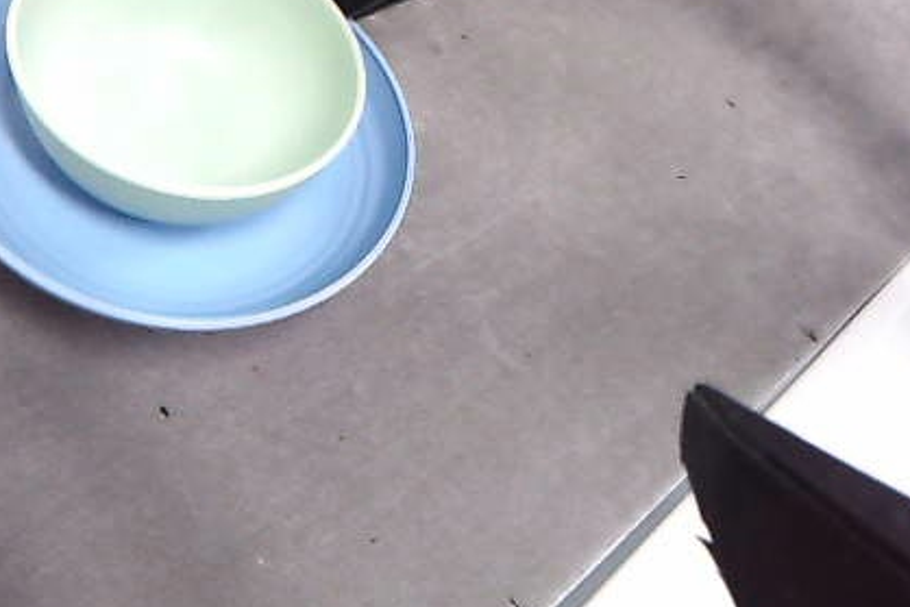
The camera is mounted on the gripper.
**The blue plate @ column 257, row 268 sits on which side of the fingers, left or right?**
left

**The green bowl @ column 186, row 70: nearer than 20 in to the end effector's fingertips? (Y/N)**
Y

**From where this photo was taken, how far away is the blue plate @ column 257, row 268?**
16.9 in

